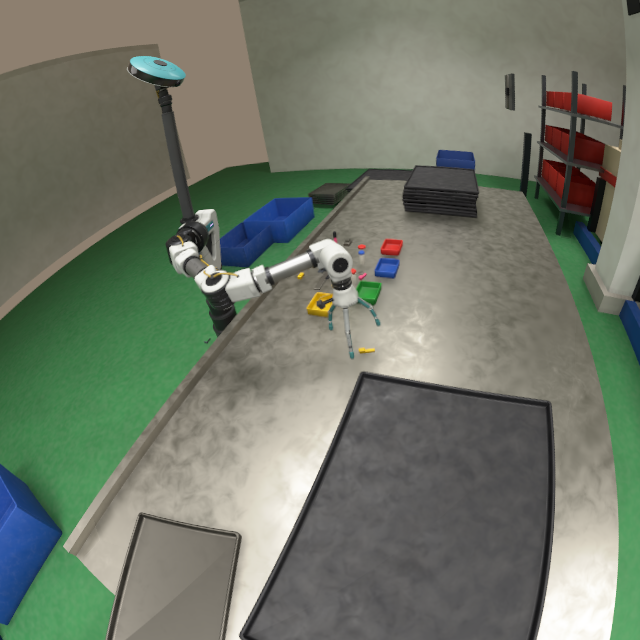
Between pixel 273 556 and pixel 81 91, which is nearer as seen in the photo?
pixel 273 556

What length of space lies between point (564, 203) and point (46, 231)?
365.24 inches

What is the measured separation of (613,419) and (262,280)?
7.369 feet

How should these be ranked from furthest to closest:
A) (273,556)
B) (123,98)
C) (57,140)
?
(123,98) → (57,140) → (273,556)

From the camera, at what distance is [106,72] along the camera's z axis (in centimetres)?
521.8

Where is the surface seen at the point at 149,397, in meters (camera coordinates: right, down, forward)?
(-1.287, 0.585, 2.180)

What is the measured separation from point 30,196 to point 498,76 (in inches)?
378.45

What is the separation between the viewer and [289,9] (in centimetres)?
451.6

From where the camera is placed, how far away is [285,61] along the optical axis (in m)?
5.380

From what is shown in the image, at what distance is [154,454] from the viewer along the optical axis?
889 millimetres

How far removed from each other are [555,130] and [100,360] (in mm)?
6282

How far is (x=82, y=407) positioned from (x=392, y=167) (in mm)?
6681

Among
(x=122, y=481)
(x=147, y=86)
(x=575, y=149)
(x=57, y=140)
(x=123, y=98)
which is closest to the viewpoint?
(x=122, y=481)

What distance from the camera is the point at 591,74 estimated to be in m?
3.218

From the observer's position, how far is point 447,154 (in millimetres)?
4602

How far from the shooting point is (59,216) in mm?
5412

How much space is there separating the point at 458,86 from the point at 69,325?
290.34 inches

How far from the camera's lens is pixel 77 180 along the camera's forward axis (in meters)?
5.609

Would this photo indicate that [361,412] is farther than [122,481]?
No

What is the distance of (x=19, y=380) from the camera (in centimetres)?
251.6

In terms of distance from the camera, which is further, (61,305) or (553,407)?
(61,305)

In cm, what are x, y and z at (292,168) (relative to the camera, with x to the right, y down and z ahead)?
(-64.7, -356.7, 708.2)

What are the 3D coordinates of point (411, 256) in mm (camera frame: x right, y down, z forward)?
(471, -327, 1610)
